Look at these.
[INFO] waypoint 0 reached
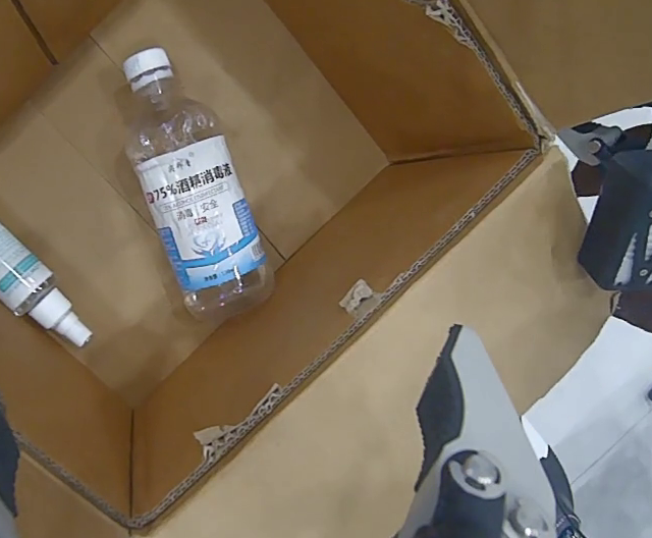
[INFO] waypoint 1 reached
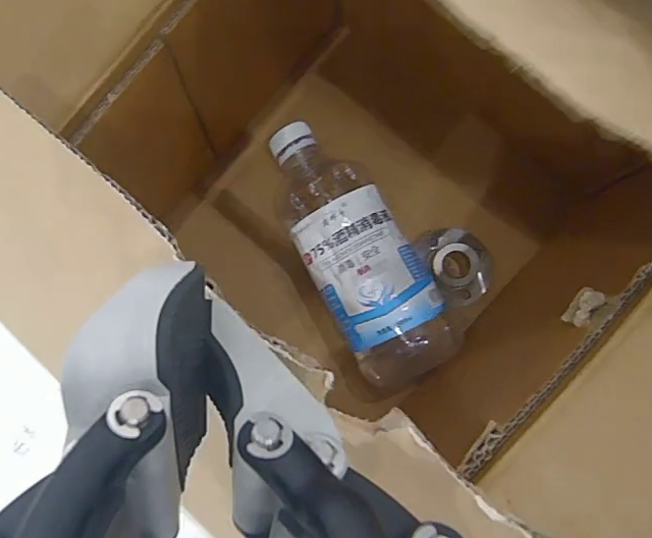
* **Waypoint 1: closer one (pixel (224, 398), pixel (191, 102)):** pixel (224, 398)
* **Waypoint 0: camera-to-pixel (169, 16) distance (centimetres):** 34.3
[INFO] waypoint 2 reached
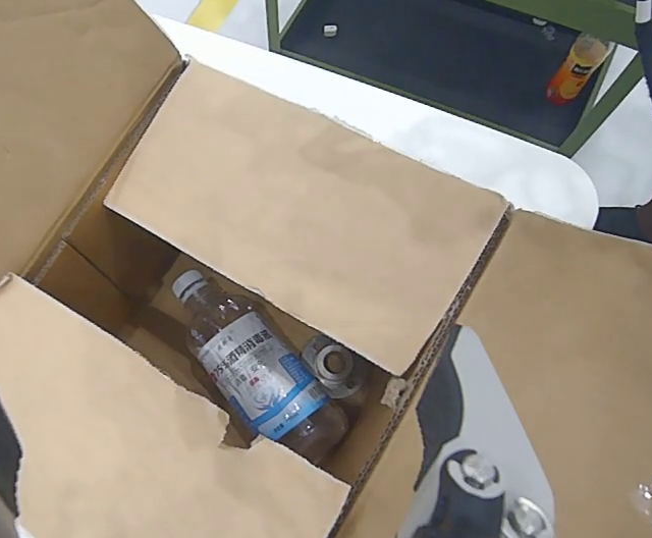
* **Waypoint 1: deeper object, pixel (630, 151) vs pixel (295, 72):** pixel (295, 72)
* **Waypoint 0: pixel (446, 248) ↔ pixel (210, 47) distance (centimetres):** 22.6
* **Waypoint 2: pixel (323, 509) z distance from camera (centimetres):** 23.0
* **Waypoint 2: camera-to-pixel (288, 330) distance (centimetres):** 43.9
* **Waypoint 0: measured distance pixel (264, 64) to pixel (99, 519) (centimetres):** 32.4
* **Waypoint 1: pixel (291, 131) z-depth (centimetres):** 33.6
